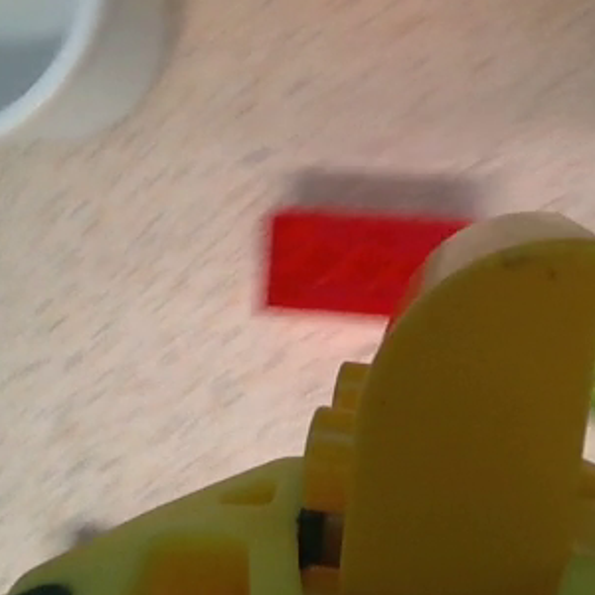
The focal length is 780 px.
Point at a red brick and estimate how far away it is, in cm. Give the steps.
Location: (350, 263)
Opposite edges: (361, 314), (368, 212)
Size in pixels = √((368 − 361)² + (314 − 212)²) = 102 px
True size ≈ 3.1 cm
Depth = focal length × true size ÷ size in pixels = 780 × 3.1 ÷ 102 = 23.7 cm
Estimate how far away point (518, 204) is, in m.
0.248
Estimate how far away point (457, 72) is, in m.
0.253
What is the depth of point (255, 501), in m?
0.074
